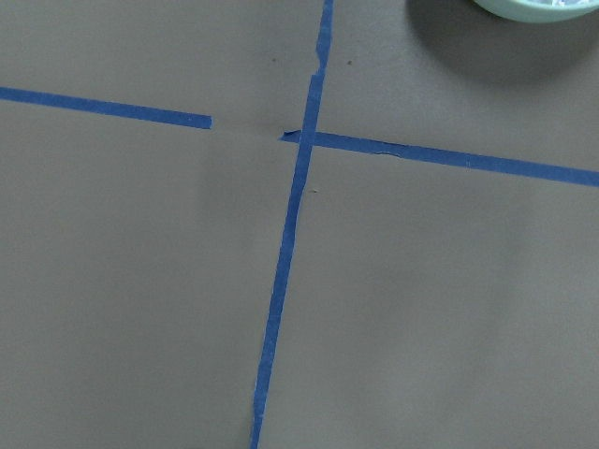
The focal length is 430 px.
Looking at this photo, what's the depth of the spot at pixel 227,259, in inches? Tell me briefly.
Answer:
The camera is 12.5 inches from the spot at pixel 227,259.
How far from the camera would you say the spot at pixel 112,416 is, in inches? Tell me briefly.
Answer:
It's roughly 12.7 inches from the lens.
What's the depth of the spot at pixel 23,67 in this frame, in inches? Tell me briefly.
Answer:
13.4 inches from the camera.
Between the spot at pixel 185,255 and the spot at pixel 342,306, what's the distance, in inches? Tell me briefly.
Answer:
Roughly 4.7 inches.
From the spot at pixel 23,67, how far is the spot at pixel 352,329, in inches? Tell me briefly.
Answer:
It comes to 12.8 inches.
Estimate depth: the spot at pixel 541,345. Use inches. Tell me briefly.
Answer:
Around 11.5 inches.
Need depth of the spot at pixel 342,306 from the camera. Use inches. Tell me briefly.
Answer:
Around 12.1 inches.
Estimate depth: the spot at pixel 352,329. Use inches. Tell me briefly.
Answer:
It's roughly 12.0 inches from the lens.
